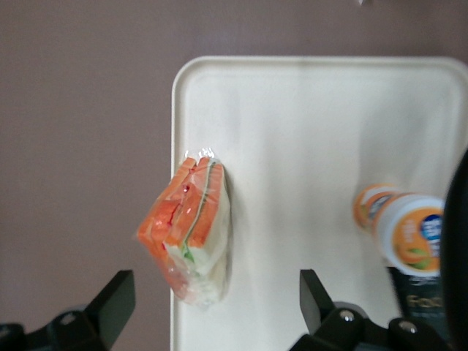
Query: How far ahead of the fingertips, along the gripper's axis, is the sandwich at (191, 232)?
A: 17 mm B: 35 mm
Result: B
Query: Tool tip moves 60 mm along its heading. Still short of the cream tray at (307, 139) afterwards?
A: No B: Yes
Result: B
Query: Current distance from fingertips to the small orange-capped bottle at (406, 234)?
A: 125 mm B: 224 mm
Result: A
Query: If the gripper were to line up with the cream tray at (307, 139), would it shift left or right?
A: right B: left
Result: A
Query: Checking alignment with the sandwich at (191, 232): does the arm go left or right?
A: right B: left
Result: B
